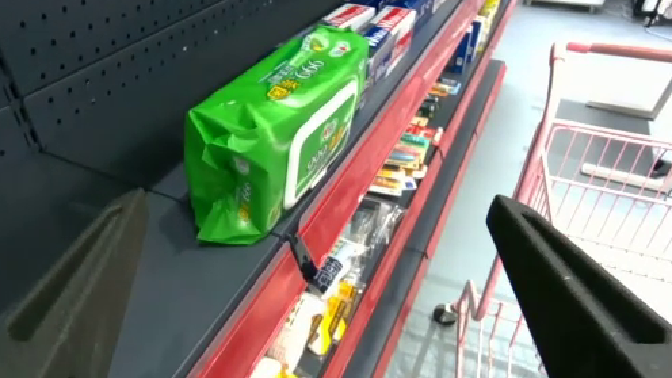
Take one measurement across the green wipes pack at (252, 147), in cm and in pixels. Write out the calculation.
Actual span ≈ 20.9 cm
Edge pixels: (194, 209), (359, 35)
Span in pixels = √((359 − 194)² + (209 − 35)²) = 240 px
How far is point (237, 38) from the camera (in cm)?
70.2
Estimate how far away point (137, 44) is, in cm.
55.4
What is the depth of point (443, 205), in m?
1.565
